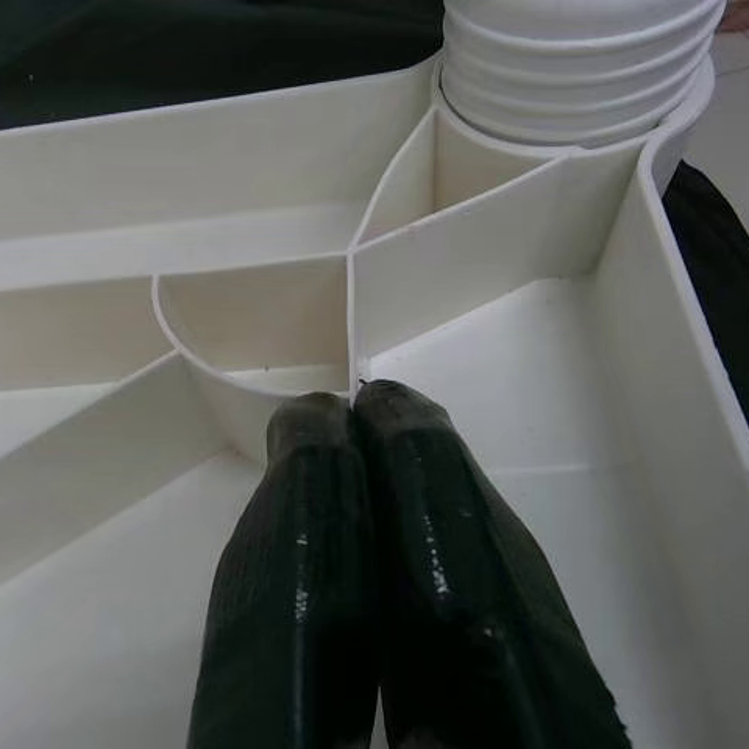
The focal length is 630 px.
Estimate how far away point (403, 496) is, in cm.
6.3
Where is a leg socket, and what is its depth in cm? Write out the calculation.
Location: (571, 70)
Edges: (440, 74), (696, 74)
Apparent size = 696 - 440 = 256 px
Real size ≈ 5.2 cm
Depth = focal length · real size / apparent size = 630 · 5.2 / 256 = 12.8 cm
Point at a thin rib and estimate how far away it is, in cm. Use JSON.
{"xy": [353, 312], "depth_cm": 14.3}
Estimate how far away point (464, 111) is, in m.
0.144
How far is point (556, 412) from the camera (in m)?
0.137
